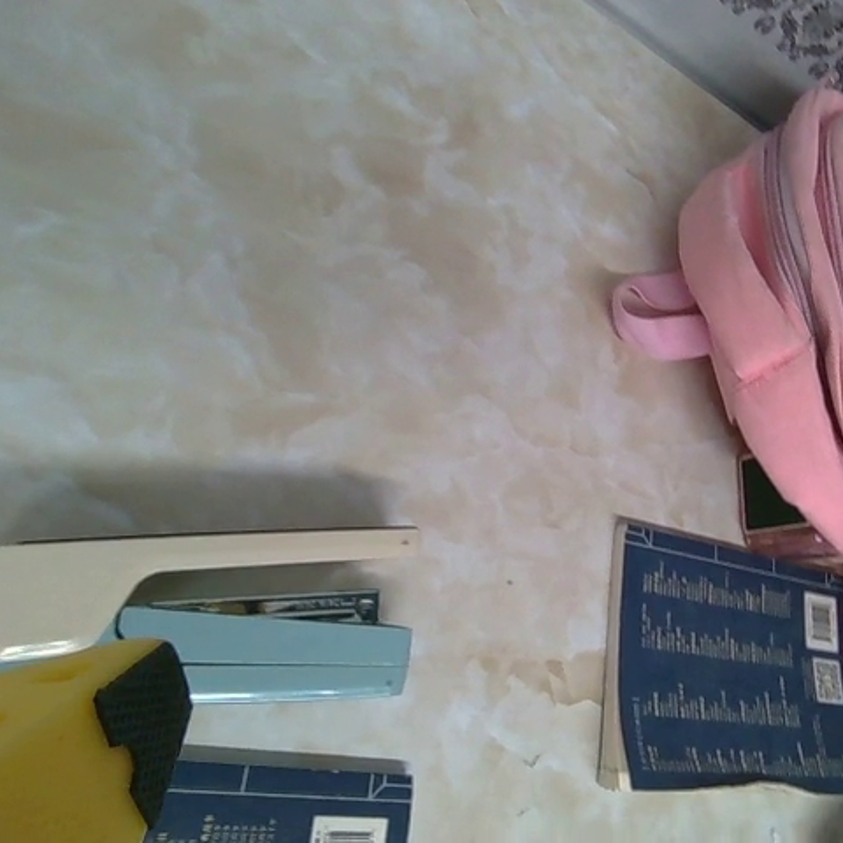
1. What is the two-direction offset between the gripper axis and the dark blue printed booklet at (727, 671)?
right by 11.3 cm / down by 21.5 cm
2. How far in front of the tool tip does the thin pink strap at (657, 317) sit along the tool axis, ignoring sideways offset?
32.1 cm
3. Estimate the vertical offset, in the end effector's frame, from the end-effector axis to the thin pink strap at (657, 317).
down by 4.7 cm
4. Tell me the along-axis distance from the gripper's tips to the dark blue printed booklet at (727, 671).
21.3 cm
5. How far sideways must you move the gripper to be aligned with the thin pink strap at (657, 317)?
right by 7.7 cm
